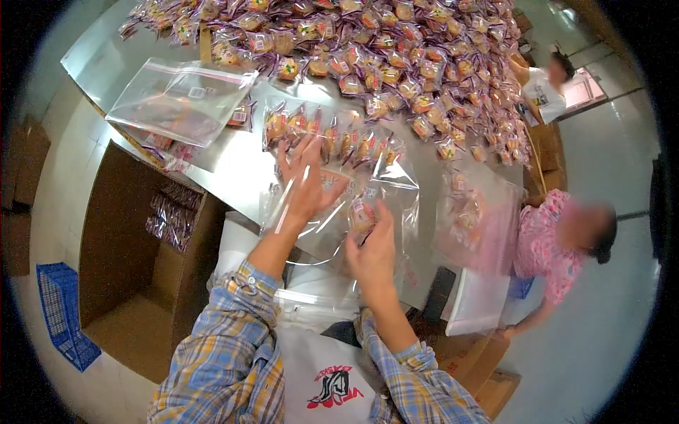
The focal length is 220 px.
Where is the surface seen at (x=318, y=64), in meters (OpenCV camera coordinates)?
(-0.042, -0.368, 0.462)

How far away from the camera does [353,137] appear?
0.444 m

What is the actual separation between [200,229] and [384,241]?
426mm

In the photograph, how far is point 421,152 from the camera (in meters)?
0.589

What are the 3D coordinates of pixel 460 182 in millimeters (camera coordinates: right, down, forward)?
(387, -84, 589)

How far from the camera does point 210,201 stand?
1.541 ft

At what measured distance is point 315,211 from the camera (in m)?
0.401

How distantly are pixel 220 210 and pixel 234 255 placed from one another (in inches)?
4.75

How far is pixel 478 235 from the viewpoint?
2.114 feet

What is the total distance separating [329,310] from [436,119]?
24.46 inches

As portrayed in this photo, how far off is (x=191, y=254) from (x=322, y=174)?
0.393 metres

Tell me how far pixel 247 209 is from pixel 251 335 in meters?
0.236

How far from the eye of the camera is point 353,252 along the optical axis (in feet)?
1.205

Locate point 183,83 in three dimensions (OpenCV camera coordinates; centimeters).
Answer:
(-36.3, -30.4, 36.0)

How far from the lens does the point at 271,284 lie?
338 millimetres

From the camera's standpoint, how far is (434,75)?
0.519 metres

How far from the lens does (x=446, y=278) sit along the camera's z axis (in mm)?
570
